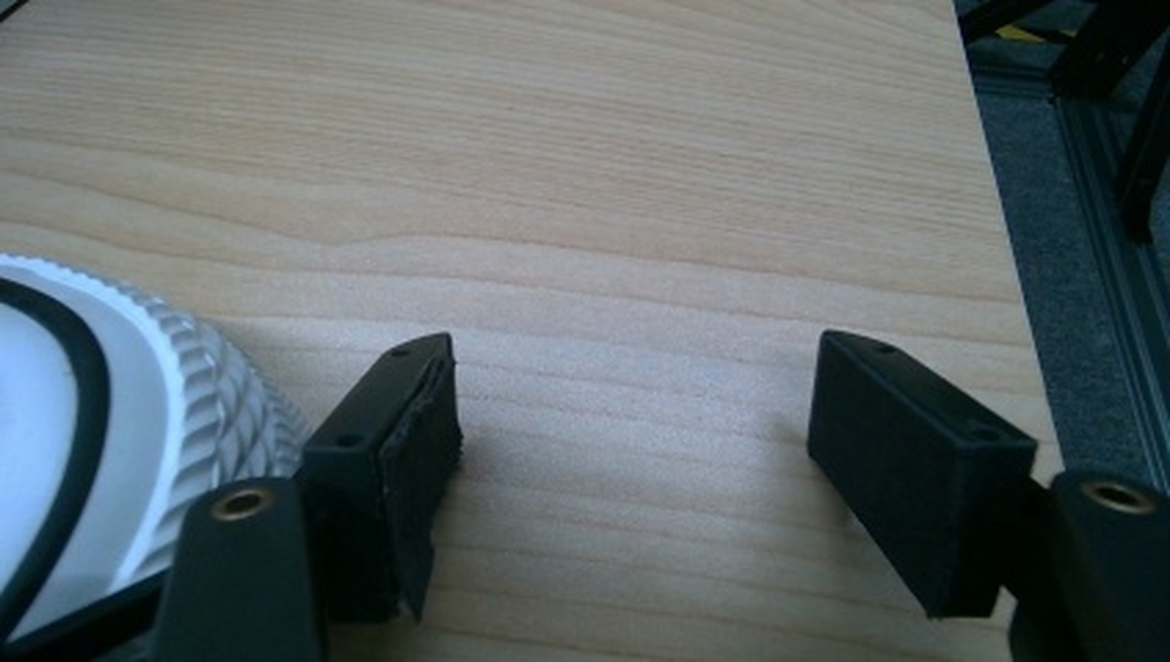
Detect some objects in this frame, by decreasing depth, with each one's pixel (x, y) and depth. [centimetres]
black metal frame: [1110, 175], 107.0 cm
white round textured object: [189, 415], 7.9 cm

